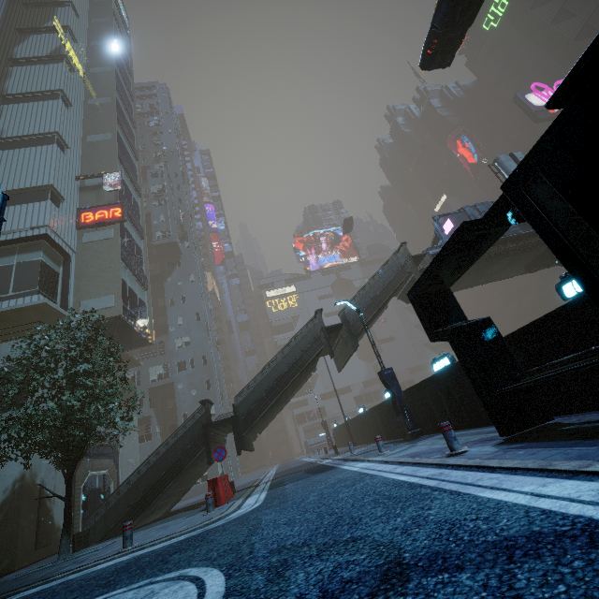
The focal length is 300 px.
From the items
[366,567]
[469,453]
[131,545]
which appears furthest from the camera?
[131,545]

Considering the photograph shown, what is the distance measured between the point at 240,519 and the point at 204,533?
0.76m

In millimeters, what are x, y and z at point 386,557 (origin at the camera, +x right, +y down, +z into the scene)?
(718, 2137, 2482)

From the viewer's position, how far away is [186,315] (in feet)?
128

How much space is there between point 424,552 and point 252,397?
42.9 feet

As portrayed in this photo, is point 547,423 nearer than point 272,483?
Yes

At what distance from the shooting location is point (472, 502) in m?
3.10

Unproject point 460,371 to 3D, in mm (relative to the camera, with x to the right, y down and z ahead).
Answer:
(5259, 2346, 9812)

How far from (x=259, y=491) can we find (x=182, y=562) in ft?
26.3

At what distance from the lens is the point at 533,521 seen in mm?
2273

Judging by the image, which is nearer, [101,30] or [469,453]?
[469,453]

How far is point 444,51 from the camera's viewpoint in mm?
12891

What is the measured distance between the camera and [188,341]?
3747 centimetres

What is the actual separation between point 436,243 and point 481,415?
1857cm

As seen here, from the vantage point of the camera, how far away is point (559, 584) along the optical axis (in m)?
1.53

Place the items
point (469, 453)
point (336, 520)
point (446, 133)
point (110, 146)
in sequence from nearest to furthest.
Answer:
point (336, 520) < point (469, 453) < point (110, 146) < point (446, 133)

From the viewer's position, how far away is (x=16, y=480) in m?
13.1

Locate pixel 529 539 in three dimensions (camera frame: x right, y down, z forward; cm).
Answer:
(157, 164, 204)

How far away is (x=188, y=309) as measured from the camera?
39.3 meters

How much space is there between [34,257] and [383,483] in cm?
2343

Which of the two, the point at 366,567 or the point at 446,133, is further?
the point at 446,133

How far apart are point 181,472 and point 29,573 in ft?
16.6

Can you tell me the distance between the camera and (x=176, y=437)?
1368 centimetres
